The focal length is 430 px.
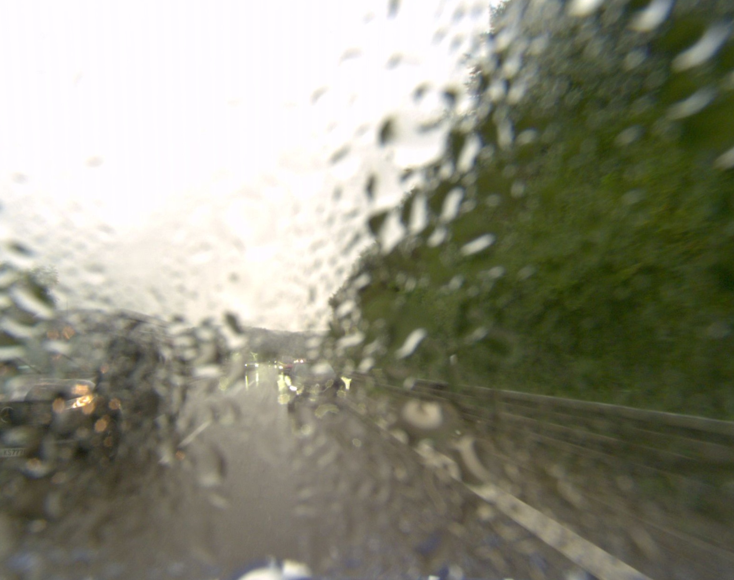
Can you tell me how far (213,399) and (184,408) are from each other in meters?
5.34

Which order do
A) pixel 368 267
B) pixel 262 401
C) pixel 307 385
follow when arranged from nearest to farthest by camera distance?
pixel 307 385 → pixel 262 401 → pixel 368 267

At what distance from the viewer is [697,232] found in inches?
276

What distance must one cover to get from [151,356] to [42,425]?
11.4 feet

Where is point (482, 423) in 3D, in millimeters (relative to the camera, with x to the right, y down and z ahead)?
(1973, 2391, 7807)

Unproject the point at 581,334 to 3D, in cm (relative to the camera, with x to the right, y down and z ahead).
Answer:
(456, 108, 1041)

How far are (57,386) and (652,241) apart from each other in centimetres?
1000

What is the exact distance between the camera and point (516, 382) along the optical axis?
10.9 metres

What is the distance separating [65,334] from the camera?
6.36 metres

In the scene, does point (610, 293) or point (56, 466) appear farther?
point (610, 293)

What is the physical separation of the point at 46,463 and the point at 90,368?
2.60m

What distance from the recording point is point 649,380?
28.6 ft

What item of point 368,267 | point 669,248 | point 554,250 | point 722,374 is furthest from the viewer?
point 368,267

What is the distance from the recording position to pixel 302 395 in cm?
1430

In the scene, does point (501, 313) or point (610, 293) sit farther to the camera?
point (501, 313)

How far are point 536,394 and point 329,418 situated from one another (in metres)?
4.99

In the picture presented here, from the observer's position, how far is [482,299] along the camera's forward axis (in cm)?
1260

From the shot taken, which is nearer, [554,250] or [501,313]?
[554,250]

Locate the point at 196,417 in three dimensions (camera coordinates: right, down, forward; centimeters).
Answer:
(-486, 357, 1114)

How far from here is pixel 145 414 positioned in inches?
284

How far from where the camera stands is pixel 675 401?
6962 millimetres

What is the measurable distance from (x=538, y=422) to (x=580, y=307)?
13.9 feet

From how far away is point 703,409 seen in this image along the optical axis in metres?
6.82
